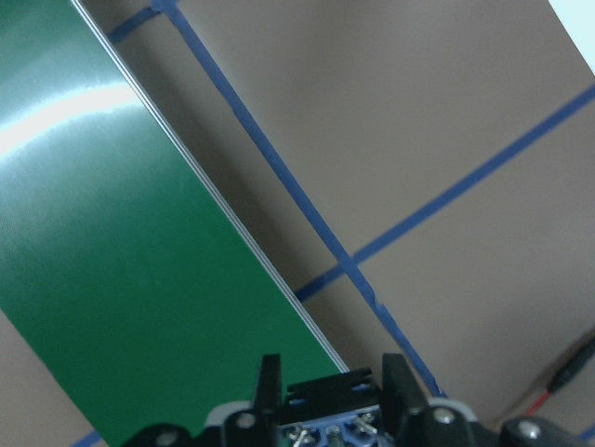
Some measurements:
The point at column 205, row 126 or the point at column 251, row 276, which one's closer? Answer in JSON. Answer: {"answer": "point at column 251, row 276"}
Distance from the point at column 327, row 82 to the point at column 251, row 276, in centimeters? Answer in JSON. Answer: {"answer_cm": 15.7}
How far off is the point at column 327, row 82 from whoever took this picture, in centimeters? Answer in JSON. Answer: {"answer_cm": 32.2}
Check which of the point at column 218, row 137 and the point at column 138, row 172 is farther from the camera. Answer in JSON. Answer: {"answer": "point at column 218, row 137"}
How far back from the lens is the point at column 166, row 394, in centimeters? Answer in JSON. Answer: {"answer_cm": 27.0}
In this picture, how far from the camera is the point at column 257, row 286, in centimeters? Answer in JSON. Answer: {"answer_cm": 26.5}
